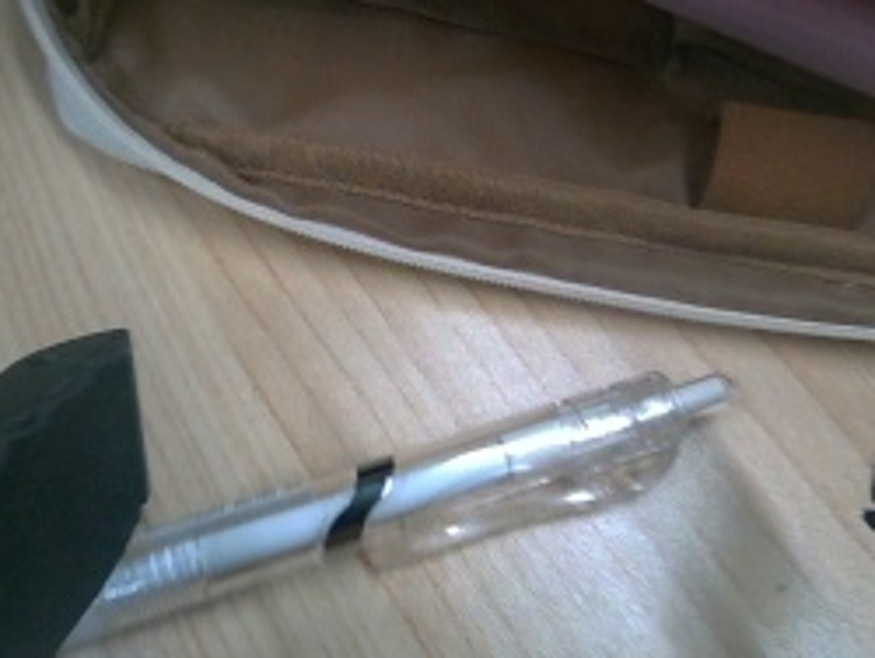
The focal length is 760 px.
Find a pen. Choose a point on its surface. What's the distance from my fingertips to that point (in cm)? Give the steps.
Where the fingertips would meet: at (499, 355), depth ≈ 11.2 cm
Pen: at (540, 467), depth ≈ 11.8 cm
Forward = object depth − fingertip depth = 11.8 − 11.2 = 0.6 cm
Right of the fingertips ≈ 0.7 cm
Down from the fingertips ≈ 1.8 cm
Total distance = √(forward² + right² + down²) = √(0.6² + 0.7² + 1.8²) = 2.0 cm
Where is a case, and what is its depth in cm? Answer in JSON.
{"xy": [439, 110], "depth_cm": 13.8}
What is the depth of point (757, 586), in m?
0.111
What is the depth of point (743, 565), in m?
0.112
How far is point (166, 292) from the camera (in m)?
0.130
